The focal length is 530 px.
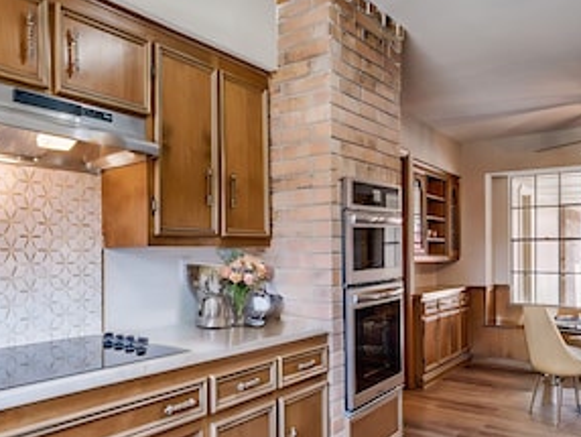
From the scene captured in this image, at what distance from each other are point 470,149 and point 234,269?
17.7 ft

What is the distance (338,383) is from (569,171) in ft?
17.3

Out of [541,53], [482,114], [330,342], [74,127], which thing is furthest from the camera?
[482,114]

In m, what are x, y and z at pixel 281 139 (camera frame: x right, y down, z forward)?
(-0.09, -0.40, 2.85)

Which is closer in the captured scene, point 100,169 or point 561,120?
point 100,169

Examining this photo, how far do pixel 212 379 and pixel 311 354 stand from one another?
71 centimetres

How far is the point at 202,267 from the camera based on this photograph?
274 centimetres

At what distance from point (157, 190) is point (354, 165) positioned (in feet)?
3.86

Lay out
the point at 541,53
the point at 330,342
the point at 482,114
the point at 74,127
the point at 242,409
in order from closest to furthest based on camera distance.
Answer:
the point at 74,127 < the point at 242,409 < the point at 330,342 < the point at 541,53 < the point at 482,114

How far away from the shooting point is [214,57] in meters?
2.50

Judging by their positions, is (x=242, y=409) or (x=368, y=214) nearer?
(x=242, y=409)

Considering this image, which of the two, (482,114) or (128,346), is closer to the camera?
(128,346)

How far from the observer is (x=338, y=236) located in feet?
8.90

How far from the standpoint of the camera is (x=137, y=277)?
244 cm

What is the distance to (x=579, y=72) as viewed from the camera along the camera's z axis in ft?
15.4

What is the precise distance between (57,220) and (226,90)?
102 centimetres

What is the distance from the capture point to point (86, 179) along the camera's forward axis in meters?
2.22

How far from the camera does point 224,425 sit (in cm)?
194

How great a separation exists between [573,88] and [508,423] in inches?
109

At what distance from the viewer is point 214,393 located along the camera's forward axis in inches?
74.8

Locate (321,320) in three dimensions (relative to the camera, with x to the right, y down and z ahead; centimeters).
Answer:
(12, 51, 265)

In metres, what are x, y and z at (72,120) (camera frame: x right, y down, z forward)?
(-0.74, -0.33, 1.69)

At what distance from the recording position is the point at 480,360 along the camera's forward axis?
22.8 feet
